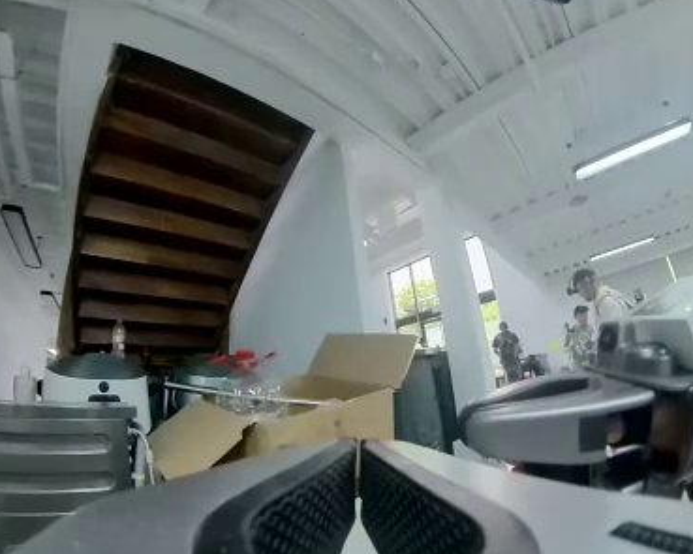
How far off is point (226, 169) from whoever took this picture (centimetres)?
Somewhere near 182.8 cm.
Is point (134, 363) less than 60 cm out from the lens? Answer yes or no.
no
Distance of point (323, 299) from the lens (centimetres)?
Roughly 170.9 cm from the viewpoint.
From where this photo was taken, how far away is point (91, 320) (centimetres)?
It's roughly 188.0 cm from the lens.
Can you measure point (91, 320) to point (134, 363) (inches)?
I get 43.5 in.
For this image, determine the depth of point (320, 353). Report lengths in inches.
Roughly 58.6 in.
